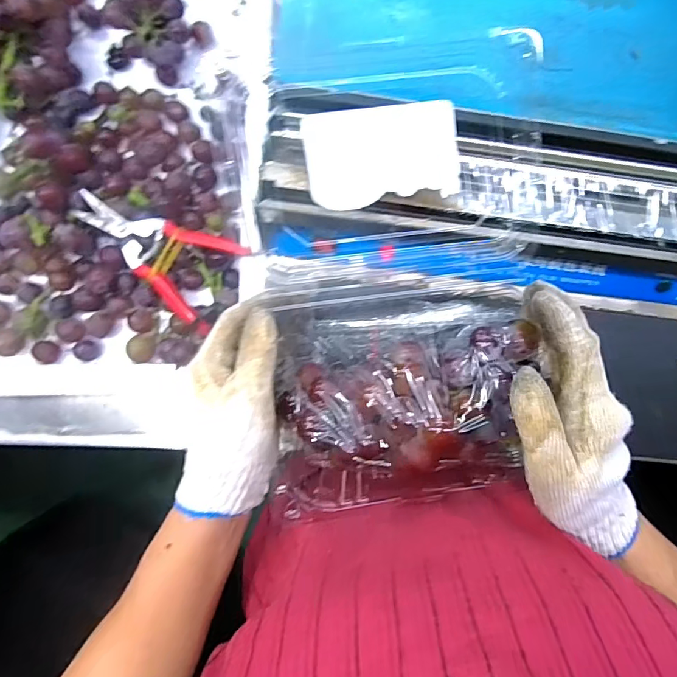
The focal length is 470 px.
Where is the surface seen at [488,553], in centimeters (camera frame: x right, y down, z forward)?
(8.7, 11.9, 27.0)

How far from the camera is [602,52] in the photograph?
33.8 cm

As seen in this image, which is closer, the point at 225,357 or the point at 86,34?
the point at 225,357

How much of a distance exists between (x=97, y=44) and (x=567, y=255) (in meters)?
0.533

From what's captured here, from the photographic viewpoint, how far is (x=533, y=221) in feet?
1.092

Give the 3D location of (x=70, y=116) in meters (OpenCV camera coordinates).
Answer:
(-0.271, -0.233, 0.504)

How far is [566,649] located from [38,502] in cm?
197.2

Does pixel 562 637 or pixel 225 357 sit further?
pixel 225 357

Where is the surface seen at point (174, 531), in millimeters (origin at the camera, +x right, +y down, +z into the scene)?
(-95, 114, 320)

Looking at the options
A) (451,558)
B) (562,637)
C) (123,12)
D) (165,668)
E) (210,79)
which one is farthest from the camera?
(210,79)

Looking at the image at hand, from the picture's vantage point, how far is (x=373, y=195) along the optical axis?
12.96 inches

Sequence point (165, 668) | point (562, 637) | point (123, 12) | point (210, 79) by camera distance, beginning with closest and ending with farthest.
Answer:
point (562, 637)
point (165, 668)
point (123, 12)
point (210, 79)

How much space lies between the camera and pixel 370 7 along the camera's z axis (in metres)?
0.338

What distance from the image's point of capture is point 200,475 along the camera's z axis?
12.49 inches

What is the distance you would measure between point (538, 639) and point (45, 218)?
0.508m

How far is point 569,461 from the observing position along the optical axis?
0.259 m

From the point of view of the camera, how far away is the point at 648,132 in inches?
13.16

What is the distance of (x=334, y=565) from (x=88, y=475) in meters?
1.854

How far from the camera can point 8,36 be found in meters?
0.445

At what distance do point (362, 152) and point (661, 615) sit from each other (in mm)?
311

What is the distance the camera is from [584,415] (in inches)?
10.16

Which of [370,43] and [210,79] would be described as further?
[210,79]

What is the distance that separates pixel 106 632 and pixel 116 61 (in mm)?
507
